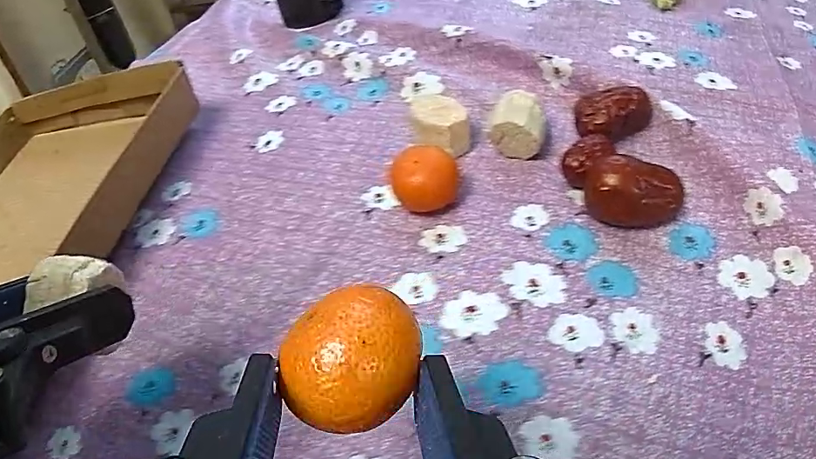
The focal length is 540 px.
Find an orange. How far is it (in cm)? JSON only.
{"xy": [351, 353], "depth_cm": 11.0}
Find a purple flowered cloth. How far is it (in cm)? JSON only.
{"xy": [781, 400], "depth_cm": 14.1}
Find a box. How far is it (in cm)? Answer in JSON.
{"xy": [56, 176], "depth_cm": 35.7}
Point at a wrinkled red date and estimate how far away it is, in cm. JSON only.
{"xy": [612, 113], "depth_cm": 23.8}
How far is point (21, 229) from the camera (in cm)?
32.0
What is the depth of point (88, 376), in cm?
23.4
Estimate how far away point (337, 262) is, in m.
0.246
